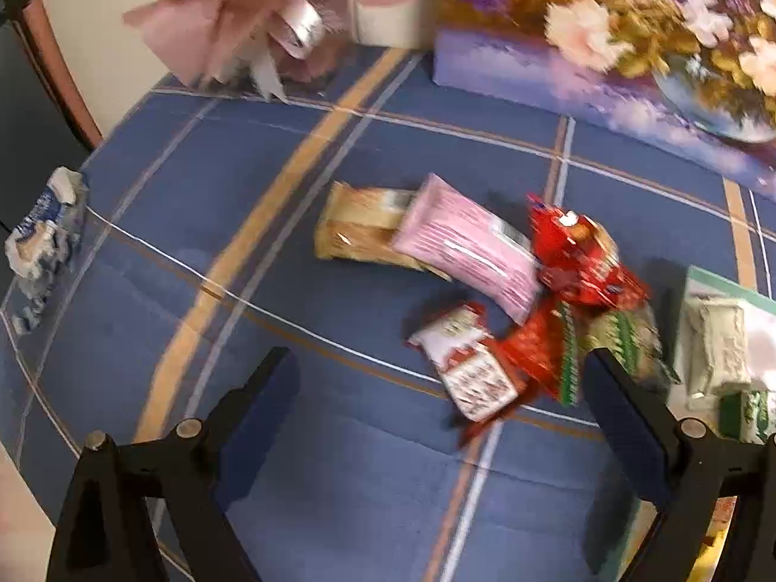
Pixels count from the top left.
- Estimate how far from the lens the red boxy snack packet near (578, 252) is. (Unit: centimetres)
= 20.9
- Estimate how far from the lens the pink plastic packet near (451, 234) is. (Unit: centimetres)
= 21.0
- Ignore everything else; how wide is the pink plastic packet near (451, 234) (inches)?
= 1.8
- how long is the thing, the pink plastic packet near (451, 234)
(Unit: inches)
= 3.7
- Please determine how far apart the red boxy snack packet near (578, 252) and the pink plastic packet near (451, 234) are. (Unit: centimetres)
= 7.7
